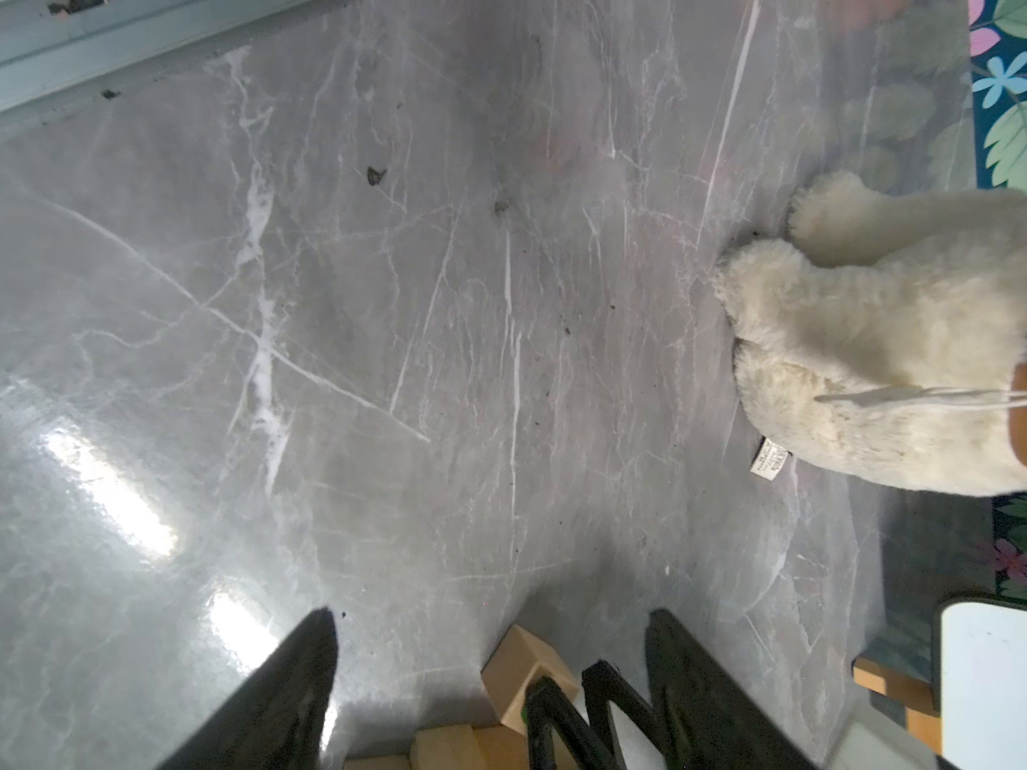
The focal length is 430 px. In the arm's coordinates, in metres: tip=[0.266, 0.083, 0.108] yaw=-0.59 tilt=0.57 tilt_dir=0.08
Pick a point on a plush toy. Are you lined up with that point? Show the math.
Plush toy: at (936, 322)
Where the gripper would land: (395, 488)
Offset right in the picture: about 0.187 m
Offset up in the picture: about 0.064 m
Picture right, in the arm's axes = (cos(yaw), sin(yaw)) = (cos(-0.59), sin(-0.59)) = (0.831, -0.556)
Picture up, in the arm's axes = (-sin(yaw), cos(yaw)) = (0.556, 0.831)
Move = offset right * picture right + offset up * picture up = 0.187 * (0.831, -0.556) + 0.064 * (0.556, 0.831) = (0.191, -0.051) m
Target = tip + move = (0.266, 0.083) + (0.191, -0.051) = (0.457, 0.032) m
Distance to move = sqrt(0.191^2 + (-0.051)^2) = 0.198 m
Lined up (within 0.02 m)? 0.198 >= 0.02, so no
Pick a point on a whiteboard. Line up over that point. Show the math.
Whiteboard: at (1008, 661)
Where the gripper would land: (395, 488)
Offset right in the picture: about 0.403 m
Offset up in the picture: about -0.156 m
Picture right, in the arm's axes = (cos(yaw), sin(yaw)) = (cos(-0.59), sin(-0.59)) = (0.831, -0.556)
Picture up, in the arm's axes = (-sin(yaw), cos(yaw)) = (0.556, 0.831)
Move = offset right * picture right + offset up * picture up = 0.403 * (0.831, -0.556) + (-0.156) * (0.556, 0.831) = (0.248, -0.354) m
Target = tip + move = (0.266, 0.083) + (0.248, -0.354) = (0.514, -0.271) m
Distance to move = sqrt(0.248^2 + (-0.354)^2) = 0.432 m
Lined up before the move (within 0.02 m)? 0.432 >= 0.02, so no
